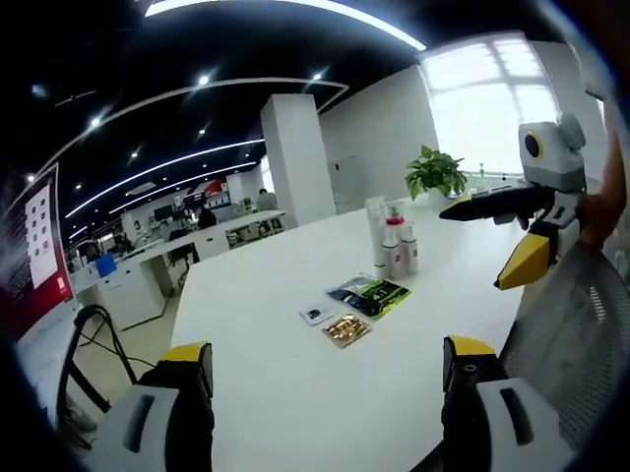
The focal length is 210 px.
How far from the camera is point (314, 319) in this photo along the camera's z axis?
375mm

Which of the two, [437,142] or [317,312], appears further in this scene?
[437,142]

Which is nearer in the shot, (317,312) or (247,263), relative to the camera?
(317,312)

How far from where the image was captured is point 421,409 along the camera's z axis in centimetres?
15.8

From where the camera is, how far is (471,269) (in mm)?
399

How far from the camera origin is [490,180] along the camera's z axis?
164.8 cm

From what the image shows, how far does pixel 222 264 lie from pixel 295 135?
8.031ft

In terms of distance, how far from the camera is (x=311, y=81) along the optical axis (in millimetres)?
2266

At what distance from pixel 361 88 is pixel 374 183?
1.63m

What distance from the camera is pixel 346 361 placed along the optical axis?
0.858 ft

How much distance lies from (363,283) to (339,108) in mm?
3664

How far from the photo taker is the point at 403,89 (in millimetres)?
2049

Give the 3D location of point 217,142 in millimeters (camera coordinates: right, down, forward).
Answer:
(-2467, -2441, 3841)

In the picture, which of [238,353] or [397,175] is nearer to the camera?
[238,353]

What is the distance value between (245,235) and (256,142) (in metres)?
2.43

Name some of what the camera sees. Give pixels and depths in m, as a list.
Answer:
- white table [276, 383]: 0.237 m

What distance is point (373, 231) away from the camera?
0.44 metres

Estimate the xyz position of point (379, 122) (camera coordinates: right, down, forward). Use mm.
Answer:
(803, -1863, 2588)
